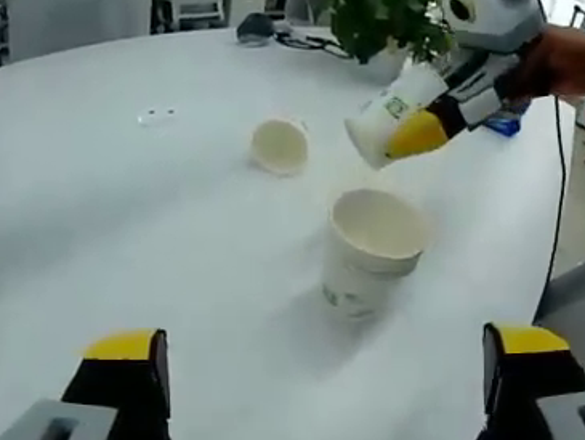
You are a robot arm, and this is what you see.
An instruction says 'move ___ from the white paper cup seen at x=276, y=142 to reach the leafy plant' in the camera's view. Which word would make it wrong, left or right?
left
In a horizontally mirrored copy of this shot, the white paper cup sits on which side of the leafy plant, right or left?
right
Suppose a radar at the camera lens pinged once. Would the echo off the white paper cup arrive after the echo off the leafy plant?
no
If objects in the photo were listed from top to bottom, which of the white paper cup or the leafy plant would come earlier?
the leafy plant
